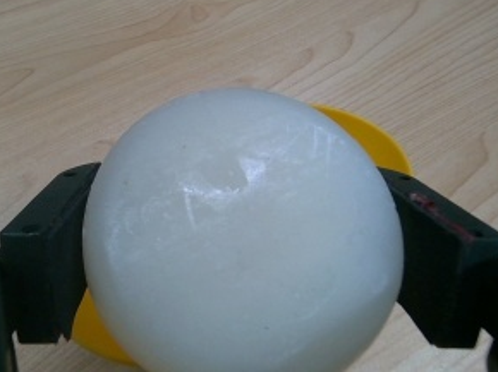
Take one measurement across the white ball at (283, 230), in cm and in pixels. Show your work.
Real size ≈ 6.3 cm
Edges: (85, 230), (399, 230)
Apparent size = 399 - 85 = 314 px
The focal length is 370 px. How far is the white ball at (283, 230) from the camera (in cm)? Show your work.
Depth = focal length · real size / apparent size = 370 · 6.3 / 314 = 7.4 cm
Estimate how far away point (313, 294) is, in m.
0.07
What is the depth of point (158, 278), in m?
0.07
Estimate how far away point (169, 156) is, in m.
0.07
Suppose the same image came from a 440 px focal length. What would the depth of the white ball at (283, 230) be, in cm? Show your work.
Depth = focal length · real size / apparent size = 440 · 6.3 / 314 = 8.8 cm
